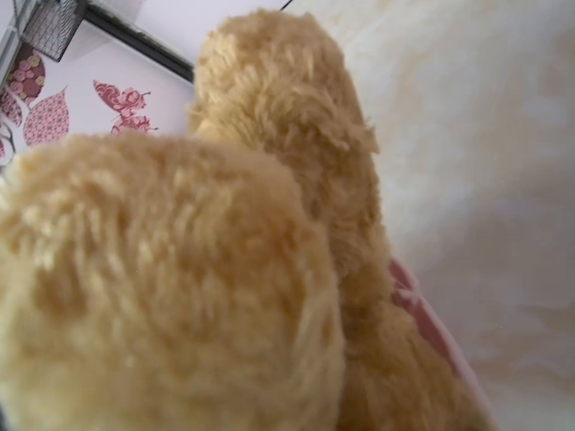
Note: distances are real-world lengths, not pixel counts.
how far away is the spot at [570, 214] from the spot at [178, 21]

about 75.2 centimeters

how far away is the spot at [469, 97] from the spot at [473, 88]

about 0.6 centimeters

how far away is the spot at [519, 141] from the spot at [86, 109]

about 78.8 centimeters

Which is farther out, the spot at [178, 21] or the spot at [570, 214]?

the spot at [178, 21]

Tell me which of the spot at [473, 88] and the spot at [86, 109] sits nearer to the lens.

the spot at [473, 88]

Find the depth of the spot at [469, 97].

about 25.4 centimeters

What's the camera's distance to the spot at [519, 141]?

about 22.4 centimeters

